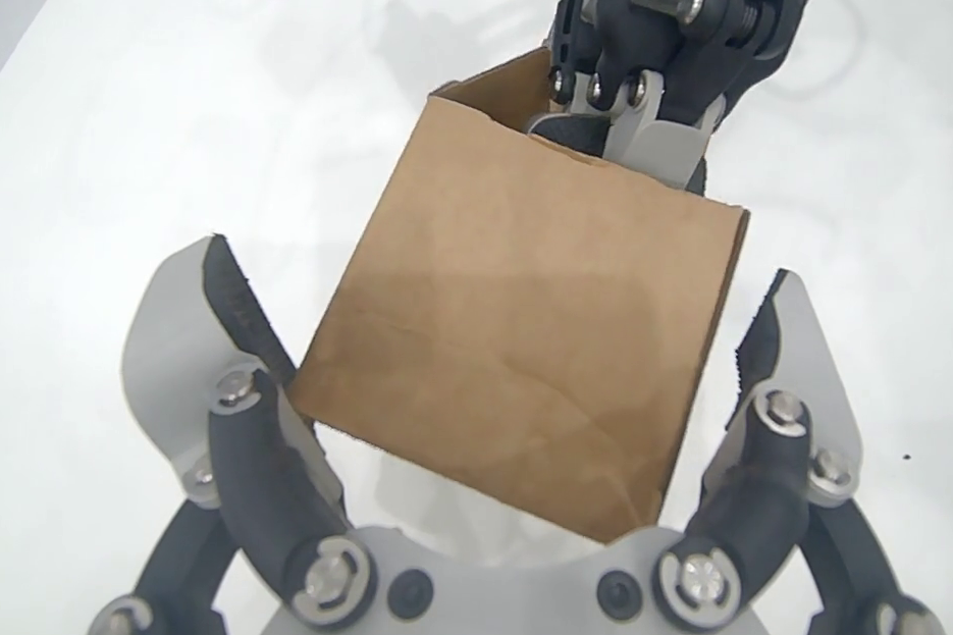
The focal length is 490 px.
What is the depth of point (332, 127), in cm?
20.2
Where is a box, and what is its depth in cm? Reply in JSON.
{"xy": [517, 330], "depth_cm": 9.9}
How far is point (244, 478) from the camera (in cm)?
6.8
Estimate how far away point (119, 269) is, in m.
0.184
